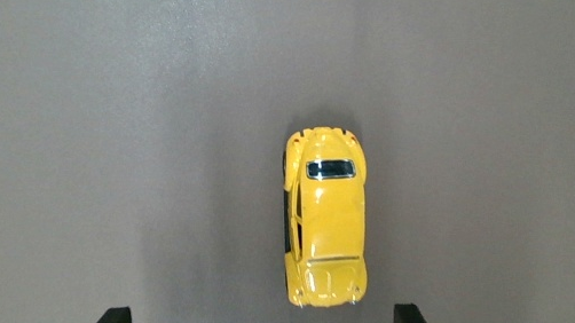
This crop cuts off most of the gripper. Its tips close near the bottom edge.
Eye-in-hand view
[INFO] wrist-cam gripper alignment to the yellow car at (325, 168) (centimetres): right by 2.9, up by 4.1
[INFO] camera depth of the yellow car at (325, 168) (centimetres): 24.0
